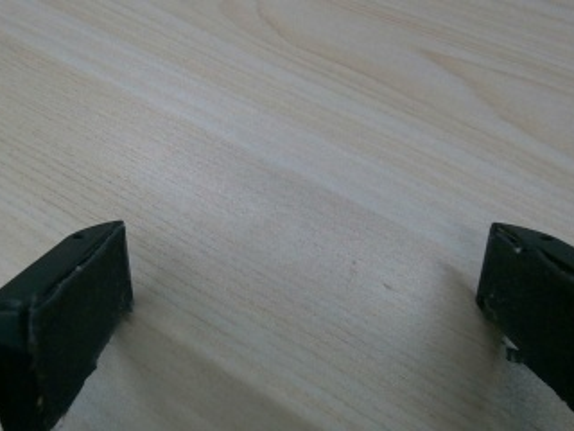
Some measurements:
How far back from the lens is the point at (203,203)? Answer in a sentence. That's 11.3 centimetres.
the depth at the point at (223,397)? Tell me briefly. About 9.0 centimetres from the camera.
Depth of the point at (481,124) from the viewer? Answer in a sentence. The depth is 13.0 centimetres.
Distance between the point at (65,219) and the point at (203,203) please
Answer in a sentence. That's roughly 4.0 centimetres.
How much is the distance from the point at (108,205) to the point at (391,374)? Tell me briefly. Around 8.9 centimetres, point to point.
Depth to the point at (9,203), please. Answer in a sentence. Its depth is about 11.0 centimetres.
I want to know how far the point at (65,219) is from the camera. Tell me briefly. About 10.8 centimetres.
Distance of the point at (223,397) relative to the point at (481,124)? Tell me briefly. 11.4 centimetres or so.
